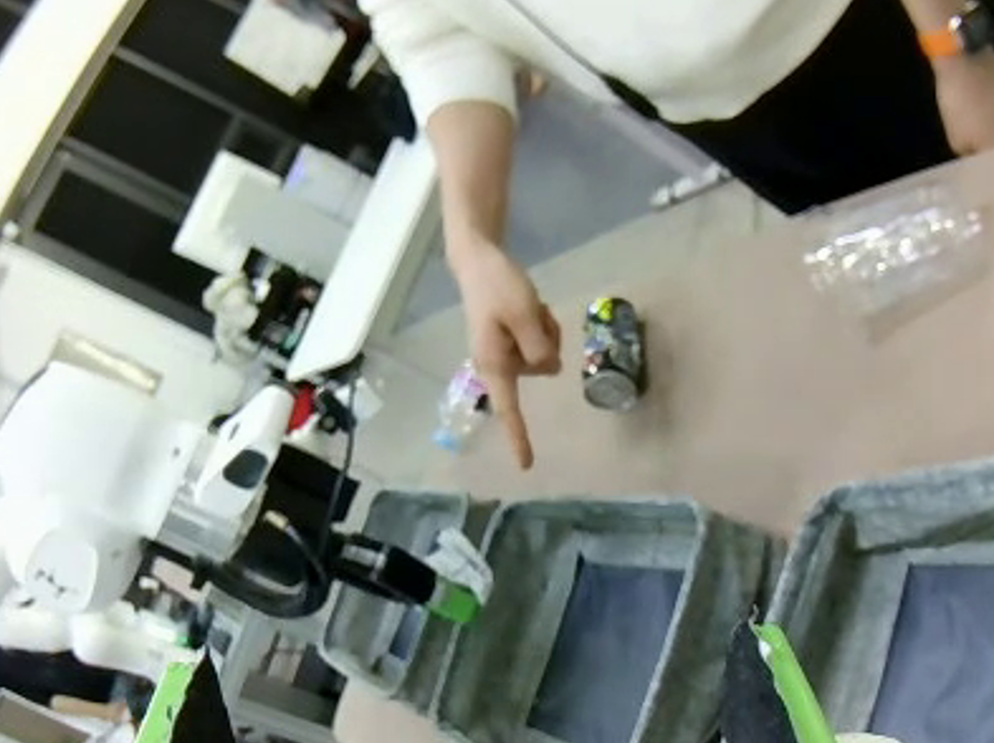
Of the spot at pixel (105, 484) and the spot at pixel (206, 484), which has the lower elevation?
spot at pixel (206, 484)

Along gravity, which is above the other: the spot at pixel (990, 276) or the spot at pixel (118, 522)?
spot at pixel (118, 522)

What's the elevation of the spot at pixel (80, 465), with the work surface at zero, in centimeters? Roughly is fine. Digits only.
43

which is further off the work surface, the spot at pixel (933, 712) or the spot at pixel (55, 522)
spot at pixel (55, 522)

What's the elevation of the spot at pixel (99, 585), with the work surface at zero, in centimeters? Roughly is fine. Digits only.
39

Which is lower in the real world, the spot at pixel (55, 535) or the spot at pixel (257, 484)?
spot at pixel (257, 484)

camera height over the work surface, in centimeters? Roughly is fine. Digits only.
43

